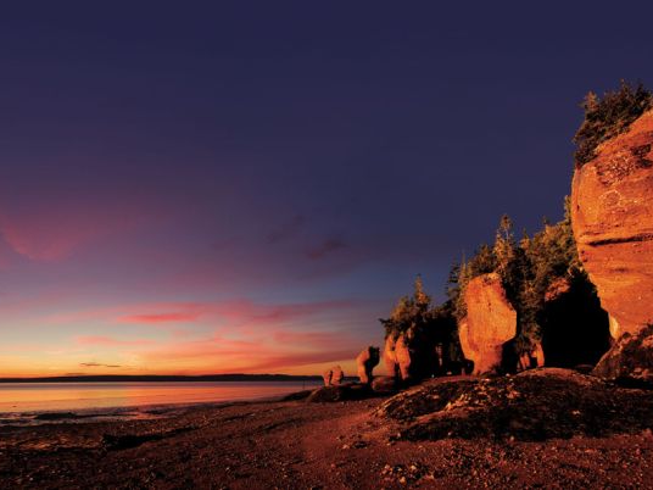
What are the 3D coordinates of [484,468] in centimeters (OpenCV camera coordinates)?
(434, 614, 1230)

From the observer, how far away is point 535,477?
37.2 feet

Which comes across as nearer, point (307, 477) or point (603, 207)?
point (307, 477)

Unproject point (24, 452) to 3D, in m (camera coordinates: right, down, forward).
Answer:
(-15.96, 11.02, 24.39)

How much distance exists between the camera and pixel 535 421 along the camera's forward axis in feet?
50.3

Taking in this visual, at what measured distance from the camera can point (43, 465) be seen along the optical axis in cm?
2038

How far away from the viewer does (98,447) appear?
25149mm

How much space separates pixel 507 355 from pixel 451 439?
35468mm

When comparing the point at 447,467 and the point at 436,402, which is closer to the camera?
the point at 447,467

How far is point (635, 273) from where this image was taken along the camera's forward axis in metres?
25.4

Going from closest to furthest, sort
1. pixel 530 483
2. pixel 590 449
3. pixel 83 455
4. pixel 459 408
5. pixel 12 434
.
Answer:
pixel 530 483
pixel 590 449
pixel 459 408
pixel 83 455
pixel 12 434

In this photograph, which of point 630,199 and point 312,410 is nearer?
point 630,199

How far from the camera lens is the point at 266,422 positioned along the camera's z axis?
30.6 m

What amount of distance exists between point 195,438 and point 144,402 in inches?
2274

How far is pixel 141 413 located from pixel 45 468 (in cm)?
3526

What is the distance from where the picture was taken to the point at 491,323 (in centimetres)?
4661

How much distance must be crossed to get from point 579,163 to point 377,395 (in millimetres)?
28106

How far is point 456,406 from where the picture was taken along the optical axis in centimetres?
1839

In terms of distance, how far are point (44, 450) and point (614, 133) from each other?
38285 millimetres

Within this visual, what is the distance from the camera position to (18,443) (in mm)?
28422

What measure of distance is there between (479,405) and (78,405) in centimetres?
7512

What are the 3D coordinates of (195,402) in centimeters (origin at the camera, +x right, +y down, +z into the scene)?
(-2171, 2627, 7582)

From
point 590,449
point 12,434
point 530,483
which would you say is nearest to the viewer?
point 530,483
